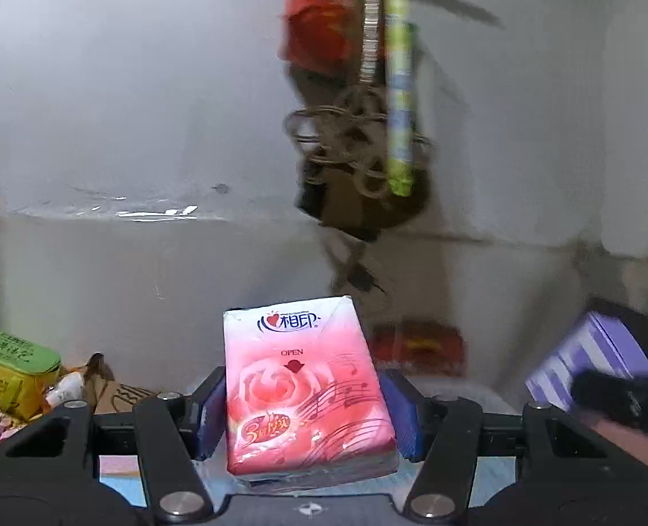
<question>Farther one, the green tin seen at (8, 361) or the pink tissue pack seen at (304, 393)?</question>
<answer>the green tin</answer>
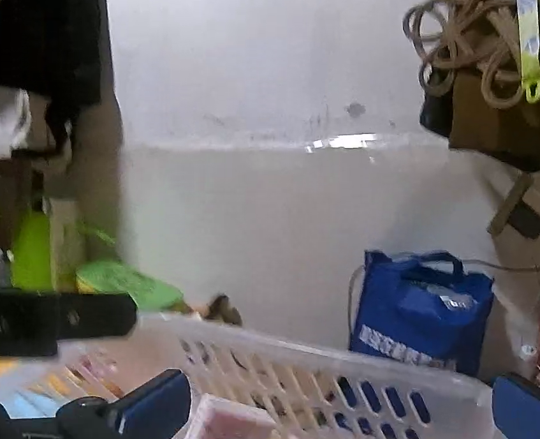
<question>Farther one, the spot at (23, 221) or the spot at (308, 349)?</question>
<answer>the spot at (23, 221)</answer>
